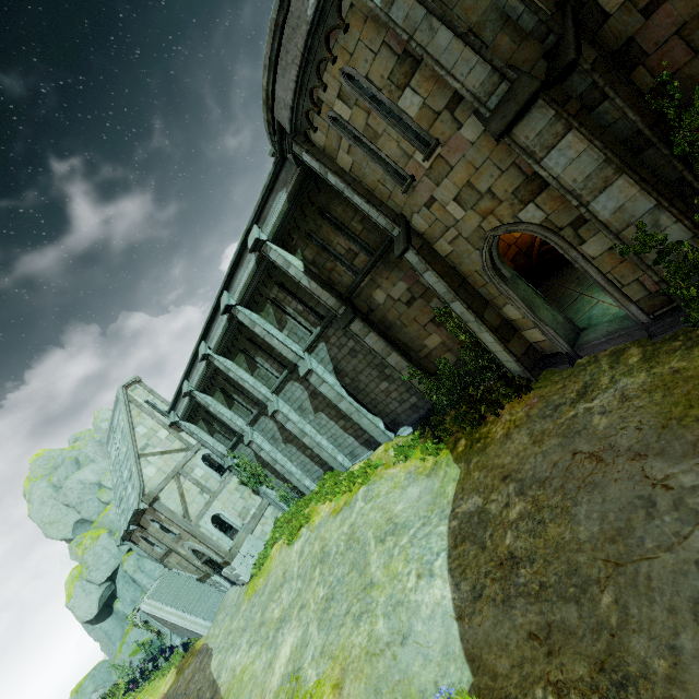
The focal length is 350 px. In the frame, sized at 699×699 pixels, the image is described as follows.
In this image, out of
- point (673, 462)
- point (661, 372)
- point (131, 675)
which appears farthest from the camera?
point (131, 675)

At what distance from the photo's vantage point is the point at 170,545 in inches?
873

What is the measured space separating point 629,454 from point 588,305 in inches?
227

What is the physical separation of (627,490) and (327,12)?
10314 millimetres

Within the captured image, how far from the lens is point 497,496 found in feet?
26.6

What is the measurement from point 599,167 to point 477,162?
7.34 feet

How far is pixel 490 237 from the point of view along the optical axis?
8.28 meters

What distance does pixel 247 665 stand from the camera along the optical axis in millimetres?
12984

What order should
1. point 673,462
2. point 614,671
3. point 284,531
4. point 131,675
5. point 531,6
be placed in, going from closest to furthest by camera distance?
point 614,671 < point 673,462 < point 531,6 < point 284,531 < point 131,675

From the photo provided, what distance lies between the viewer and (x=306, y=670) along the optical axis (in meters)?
9.03

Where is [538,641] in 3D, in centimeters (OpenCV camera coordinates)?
(285, 440, 527)

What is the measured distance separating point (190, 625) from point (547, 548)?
77.2ft

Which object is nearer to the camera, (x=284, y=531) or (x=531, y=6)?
(x=531, y=6)

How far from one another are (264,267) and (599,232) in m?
11.0

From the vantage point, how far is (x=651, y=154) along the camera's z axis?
20.2ft

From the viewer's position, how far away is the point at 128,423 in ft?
69.1

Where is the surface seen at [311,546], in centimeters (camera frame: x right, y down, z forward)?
(-158, 828, 1468)

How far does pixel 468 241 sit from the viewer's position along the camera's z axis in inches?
344

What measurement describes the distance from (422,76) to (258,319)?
1094 centimetres

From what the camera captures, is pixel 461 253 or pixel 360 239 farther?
pixel 360 239

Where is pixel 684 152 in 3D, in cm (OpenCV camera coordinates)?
(548, -323, 572)

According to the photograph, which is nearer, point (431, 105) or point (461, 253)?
point (431, 105)

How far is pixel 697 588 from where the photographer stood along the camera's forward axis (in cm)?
423
